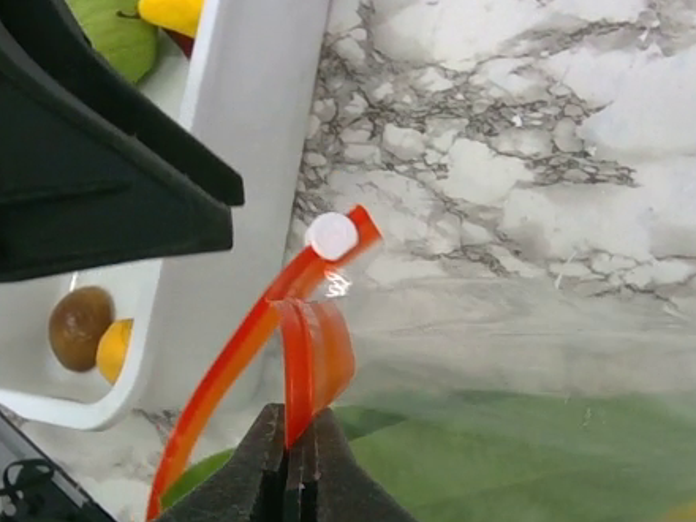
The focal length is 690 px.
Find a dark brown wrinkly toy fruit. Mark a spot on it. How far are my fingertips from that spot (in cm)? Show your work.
Where the fingertips would meet: pixel (297, 418), depth ≈ 14.9 cm
Dark brown wrinkly toy fruit: pixel (84, 312), depth ≈ 59.5 cm
Forward = object depth - fingertip depth = 59.5 - 14.9 = 44.6 cm
Right of the fingertips ≈ -20.6 cm
Down from the fingertips ≈ -3.7 cm
Straight-line distance = √(forward² + right² + down²) = √(44.6² + (-20.6)² + (-3.7)²) = 49.3 cm
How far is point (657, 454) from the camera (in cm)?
32.8
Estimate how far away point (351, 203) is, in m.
0.502
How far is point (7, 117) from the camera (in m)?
0.192
